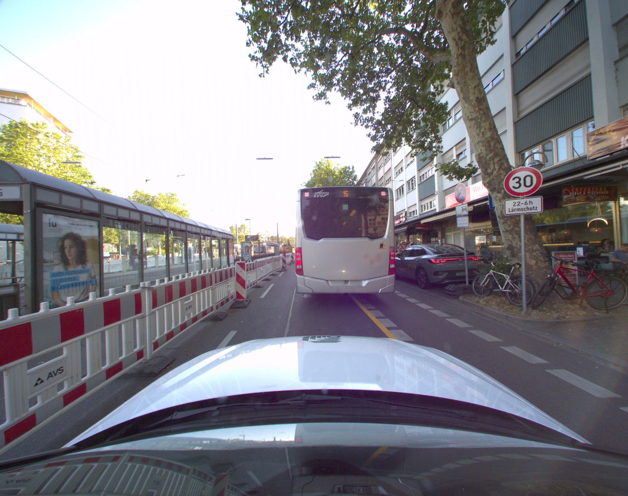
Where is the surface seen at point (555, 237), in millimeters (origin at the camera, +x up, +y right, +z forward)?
(559, 15650, 15524)

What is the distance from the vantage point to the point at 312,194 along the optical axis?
5.91 metres

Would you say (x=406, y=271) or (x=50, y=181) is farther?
(x=406, y=271)

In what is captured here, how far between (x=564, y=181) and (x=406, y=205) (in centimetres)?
1854

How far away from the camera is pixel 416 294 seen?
7.67 m

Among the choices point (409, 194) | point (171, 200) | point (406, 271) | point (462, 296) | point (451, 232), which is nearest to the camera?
point (462, 296)

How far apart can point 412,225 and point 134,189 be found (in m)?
22.5

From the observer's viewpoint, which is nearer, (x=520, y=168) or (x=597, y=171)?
(x=520, y=168)

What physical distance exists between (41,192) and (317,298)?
552cm

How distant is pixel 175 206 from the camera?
58339mm

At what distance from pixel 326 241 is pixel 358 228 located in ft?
2.78

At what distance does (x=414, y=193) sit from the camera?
2381 cm

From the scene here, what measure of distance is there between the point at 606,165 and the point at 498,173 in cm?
387

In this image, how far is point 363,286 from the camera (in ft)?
18.9

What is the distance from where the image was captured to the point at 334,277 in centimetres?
580

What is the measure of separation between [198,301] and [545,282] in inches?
288

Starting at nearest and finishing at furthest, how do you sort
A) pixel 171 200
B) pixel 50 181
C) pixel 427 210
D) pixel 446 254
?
pixel 50 181 → pixel 446 254 → pixel 427 210 → pixel 171 200

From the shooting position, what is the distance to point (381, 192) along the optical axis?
19.2 feet

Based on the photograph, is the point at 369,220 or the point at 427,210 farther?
the point at 427,210

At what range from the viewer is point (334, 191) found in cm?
581

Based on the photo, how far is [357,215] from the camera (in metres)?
5.80

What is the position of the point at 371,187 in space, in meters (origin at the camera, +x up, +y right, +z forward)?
(1.46, 1.33, 5.90)

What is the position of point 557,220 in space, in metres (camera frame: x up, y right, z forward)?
(1.71, 15.56, 15.28)
